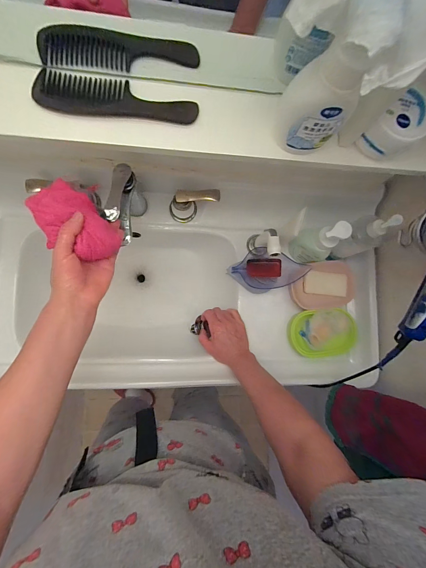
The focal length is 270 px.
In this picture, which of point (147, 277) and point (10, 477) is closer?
point (10, 477)

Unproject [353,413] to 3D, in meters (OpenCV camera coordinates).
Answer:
(0.256, 0.236, 0.488)

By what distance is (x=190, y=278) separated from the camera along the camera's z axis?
2.380 feet

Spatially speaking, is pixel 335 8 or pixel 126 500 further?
pixel 126 500

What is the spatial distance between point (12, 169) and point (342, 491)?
0.77m

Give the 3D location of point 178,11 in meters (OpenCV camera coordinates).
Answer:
(-0.079, -0.625, 0.614)

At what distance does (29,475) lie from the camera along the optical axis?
286 mm

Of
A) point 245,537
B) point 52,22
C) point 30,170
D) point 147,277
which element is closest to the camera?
point 245,537

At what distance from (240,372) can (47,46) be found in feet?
1.85

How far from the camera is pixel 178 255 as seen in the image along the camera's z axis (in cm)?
72.3

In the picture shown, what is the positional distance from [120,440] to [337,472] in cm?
33.1

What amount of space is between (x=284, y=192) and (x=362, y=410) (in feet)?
1.71

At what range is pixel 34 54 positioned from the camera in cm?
32.3

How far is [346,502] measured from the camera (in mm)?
265

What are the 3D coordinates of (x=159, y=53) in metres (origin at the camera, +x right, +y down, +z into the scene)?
(-0.069, -0.297, 0.344)

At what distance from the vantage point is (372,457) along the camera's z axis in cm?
44.7

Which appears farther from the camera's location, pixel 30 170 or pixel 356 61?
pixel 30 170

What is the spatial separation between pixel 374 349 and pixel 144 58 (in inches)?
27.44

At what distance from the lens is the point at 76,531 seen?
226 mm

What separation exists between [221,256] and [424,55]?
50.7 cm

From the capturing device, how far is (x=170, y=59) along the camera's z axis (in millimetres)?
350

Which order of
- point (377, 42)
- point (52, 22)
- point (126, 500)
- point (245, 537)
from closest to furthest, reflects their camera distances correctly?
point (377, 42)
point (245, 537)
point (126, 500)
point (52, 22)

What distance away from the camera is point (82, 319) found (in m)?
0.35
